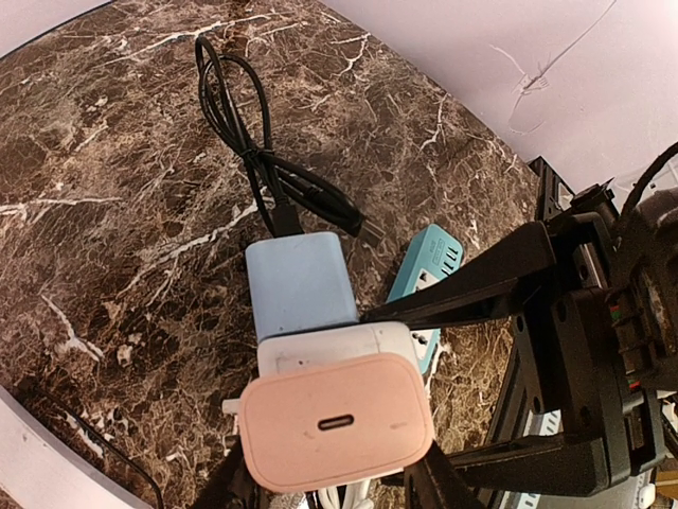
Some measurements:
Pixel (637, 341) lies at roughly 8.5 cm from the camera.
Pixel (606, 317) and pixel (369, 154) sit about 35.4 cm from each other.
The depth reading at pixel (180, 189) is 30.4 cm.
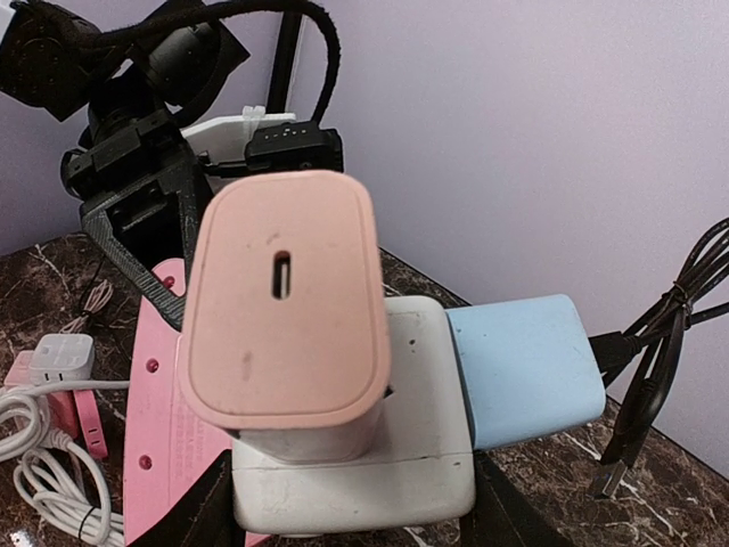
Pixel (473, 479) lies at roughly 7.7 cm from the camera.
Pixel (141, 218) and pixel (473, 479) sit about 17.4 cm from each other.
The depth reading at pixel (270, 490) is 7.4 cm.
